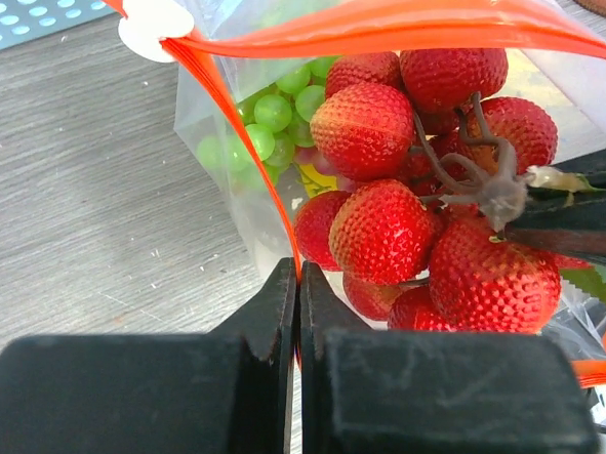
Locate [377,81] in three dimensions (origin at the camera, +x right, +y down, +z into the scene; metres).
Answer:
(0.027, -0.053, 0.147)

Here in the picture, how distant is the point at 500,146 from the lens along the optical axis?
0.367ft

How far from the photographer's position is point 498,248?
111 millimetres

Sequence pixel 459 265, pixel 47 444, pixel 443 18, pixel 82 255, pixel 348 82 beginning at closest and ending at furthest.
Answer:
pixel 47 444 → pixel 443 18 → pixel 459 265 → pixel 348 82 → pixel 82 255

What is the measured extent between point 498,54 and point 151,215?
0.227 meters

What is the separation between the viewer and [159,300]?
0.920 feet

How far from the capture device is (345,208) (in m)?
0.140

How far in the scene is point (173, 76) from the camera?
270mm

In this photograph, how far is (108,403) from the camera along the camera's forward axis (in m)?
0.031

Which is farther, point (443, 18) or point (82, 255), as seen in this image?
point (82, 255)

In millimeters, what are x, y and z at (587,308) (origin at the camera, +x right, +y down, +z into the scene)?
(268, 77, 377)

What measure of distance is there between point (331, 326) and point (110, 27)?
0.263 meters

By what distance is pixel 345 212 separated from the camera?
0.455 ft

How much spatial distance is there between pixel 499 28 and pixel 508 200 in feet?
0.129

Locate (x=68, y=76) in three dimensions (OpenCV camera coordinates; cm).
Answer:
(-15.0, -9.6, 25.3)

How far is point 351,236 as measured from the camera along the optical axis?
134mm

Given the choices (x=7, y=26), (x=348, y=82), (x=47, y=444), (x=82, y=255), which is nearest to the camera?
(x=47, y=444)

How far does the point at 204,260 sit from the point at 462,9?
0.796 ft

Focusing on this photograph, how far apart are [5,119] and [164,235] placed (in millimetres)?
119

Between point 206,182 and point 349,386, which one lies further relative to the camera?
point 206,182

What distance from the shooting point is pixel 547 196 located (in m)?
0.093

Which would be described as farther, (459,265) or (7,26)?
(7,26)

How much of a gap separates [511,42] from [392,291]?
4.05 inches
